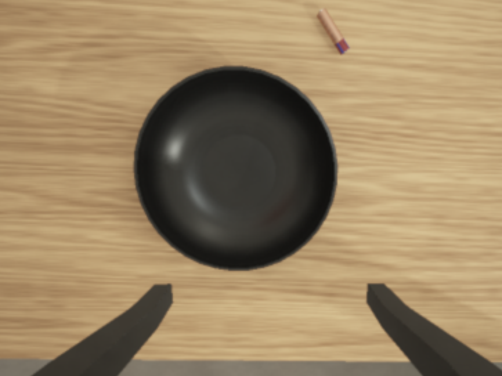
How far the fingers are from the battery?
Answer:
28.4 cm
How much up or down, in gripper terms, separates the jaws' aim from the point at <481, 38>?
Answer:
up 17.0 cm
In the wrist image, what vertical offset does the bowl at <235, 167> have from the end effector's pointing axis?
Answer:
up 3.9 cm
